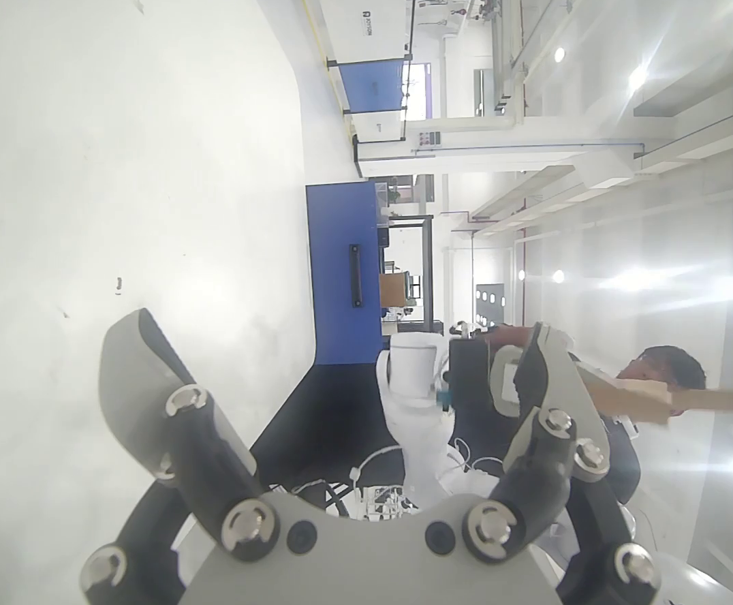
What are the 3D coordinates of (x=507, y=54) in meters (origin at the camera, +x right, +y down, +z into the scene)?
(2.401, -4.254, 5.414)

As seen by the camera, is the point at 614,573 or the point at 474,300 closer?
the point at 614,573

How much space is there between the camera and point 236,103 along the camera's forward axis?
0.394 meters

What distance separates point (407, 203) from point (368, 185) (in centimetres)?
692.2

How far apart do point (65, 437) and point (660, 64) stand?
638.8cm

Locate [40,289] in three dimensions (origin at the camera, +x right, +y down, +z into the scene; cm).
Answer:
(-16.7, -0.7, 16.1)

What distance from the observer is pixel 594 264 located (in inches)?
239.07

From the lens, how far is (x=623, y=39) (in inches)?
165.84

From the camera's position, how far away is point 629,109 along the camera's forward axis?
4.614 metres

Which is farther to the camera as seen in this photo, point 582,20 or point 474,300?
point 474,300

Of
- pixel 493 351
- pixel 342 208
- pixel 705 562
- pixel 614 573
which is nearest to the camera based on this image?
pixel 614 573

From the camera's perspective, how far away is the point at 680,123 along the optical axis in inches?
174.16

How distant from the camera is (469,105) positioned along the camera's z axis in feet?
20.112

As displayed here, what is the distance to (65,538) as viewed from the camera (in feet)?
0.520

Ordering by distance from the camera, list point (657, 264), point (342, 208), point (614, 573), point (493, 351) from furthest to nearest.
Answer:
point (657, 264) > point (342, 208) > point (493, 351) > point (614, 573)

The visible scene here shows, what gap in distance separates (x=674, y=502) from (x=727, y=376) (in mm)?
1979

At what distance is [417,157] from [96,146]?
21.709 feet

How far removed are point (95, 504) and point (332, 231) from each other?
0.609 meters

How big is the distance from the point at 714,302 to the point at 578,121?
3602mm

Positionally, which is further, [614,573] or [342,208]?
[342,208]

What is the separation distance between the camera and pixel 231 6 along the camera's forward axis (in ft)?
1.230

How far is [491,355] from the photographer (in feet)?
0.904

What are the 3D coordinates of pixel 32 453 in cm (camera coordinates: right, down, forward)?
(-16.4, 7.3, 14.9)
